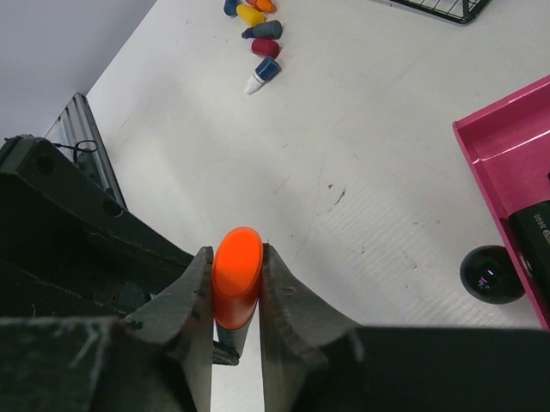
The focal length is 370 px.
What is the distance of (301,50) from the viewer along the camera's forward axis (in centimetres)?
44.1

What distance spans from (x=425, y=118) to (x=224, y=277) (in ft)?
0.914

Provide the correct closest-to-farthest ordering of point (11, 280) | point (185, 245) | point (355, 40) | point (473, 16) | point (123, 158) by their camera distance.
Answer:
1. point (11, 280)
2. point (473, 16)
3. point (355, 40)
4. point (185, 245)
5. point (123, 158)

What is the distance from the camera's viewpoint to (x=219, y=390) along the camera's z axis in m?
0.350

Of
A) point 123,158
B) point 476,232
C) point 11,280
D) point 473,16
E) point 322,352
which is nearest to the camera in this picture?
point 322,352

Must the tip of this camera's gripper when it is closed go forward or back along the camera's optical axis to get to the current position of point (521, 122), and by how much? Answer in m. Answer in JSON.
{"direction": "forward", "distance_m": 0.072}

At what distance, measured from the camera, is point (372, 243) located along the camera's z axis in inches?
12.60

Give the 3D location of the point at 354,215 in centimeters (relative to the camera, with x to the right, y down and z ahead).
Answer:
(7.0, 0.9, 33.7)

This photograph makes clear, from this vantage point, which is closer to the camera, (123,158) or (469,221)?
(469,221)

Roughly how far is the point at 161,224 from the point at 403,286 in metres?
0.310

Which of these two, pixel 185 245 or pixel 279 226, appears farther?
pixel 185 245

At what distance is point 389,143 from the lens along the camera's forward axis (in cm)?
34.2

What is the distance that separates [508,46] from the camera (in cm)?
31.5

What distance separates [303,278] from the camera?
1.126ft

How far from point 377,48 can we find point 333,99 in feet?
0.211

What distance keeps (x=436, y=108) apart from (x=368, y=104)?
2.50 inches

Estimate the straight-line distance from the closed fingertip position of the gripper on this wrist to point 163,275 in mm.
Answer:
45

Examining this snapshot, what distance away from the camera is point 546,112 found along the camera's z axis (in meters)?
0.214

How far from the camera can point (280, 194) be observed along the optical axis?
15.29 inches

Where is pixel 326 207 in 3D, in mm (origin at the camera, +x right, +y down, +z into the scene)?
(47, 1, 355)

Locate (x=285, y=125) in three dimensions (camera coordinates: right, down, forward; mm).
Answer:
(11, -89, 416)

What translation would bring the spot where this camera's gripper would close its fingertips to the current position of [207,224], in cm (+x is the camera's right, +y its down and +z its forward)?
(-6.5, 0.3, 28.3)

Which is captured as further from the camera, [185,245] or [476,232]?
[185,245]

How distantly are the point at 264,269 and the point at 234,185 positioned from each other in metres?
0.320

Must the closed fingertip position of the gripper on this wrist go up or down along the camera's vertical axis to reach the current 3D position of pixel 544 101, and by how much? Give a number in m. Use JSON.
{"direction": "up", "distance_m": 0.074}

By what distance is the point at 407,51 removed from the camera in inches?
14.29

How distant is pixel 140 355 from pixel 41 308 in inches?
4.66
